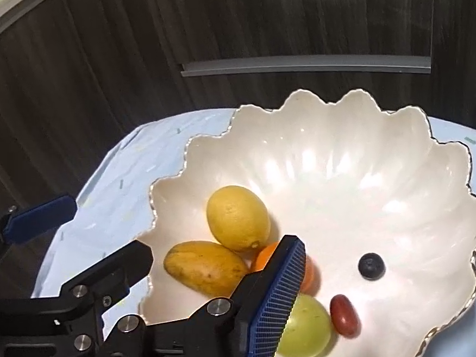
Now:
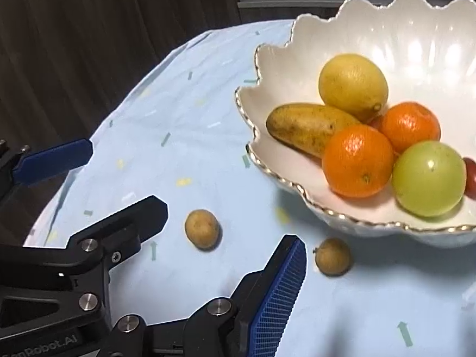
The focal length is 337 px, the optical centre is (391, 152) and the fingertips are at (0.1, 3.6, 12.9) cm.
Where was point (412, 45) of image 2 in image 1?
[305, 153]
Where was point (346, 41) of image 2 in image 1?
[240, 156]
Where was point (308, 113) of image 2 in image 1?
[191, 260]
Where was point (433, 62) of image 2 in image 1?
[331, 168]
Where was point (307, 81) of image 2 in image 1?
[201, 212]
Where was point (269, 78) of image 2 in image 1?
[164, 217]
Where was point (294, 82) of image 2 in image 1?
[189, 215]
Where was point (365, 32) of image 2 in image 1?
[258, 144]
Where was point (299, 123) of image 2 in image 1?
[184, 270]
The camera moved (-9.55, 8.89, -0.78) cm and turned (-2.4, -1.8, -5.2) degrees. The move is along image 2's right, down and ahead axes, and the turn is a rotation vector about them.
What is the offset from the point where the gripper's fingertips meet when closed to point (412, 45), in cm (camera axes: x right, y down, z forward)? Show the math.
Match in image 1: (305, 153)
Lens distortion: small
Corrected for the turn = (305, 153) rotated by (2.4, 1.8, 5.2) degrees = (317, 132)
Parallax in x = 317 - 412 = -95 px
Pixels from centre = 317 - 391 = -74 px
Depth = (focal length · move right - pixels from centre · move ahead) / parallax = (337 · (-9.55) - (-74) · (-0.78)) / (-95) = (-3218.35 - 57.72) / (-95) = -3276.07 / (-95) = 34.5 cm
Right of the camera ≈ 2.2 cm
Down from the camera ≈ -11.4 cm
From the fingertips = (right, down, depth) - fingertips = (2.2, -11.4, 34.5) - (0.1, 3.6, 12.9) = (2.1, -15.0, 21.6) cm
Between the fingers? no
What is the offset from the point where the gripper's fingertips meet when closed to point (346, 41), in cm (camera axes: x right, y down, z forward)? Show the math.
Match in image 1: (240, 156)
Lens distortion: too large to triangulate
Depth by eye ≈ 32.7 cm
Right of the camera ≈ -4.6 cm
Down from the camera ≈ -11.2 cm
From the fingertips = (right, down, depth) - fingertips = (-4.6, -11.2, 32.7) - (0.1, 3.6, 12.9) = (-4.7, -14.8, 19.8) cm
Between the fingers? no
